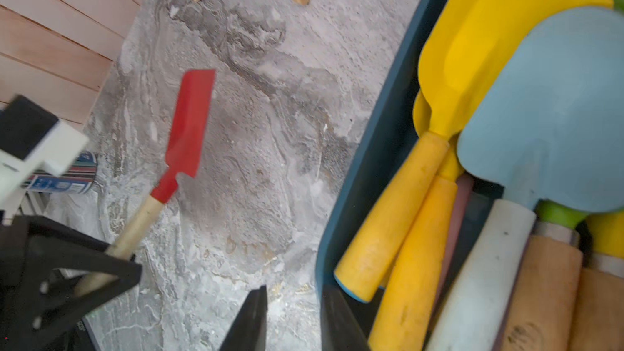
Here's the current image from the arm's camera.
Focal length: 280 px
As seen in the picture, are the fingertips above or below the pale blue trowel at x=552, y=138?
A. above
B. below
B
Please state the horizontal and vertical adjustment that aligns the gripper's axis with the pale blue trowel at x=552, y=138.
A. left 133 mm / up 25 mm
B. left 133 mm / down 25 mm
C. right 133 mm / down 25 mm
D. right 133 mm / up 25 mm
D
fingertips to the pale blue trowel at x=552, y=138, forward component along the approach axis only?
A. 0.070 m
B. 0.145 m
A
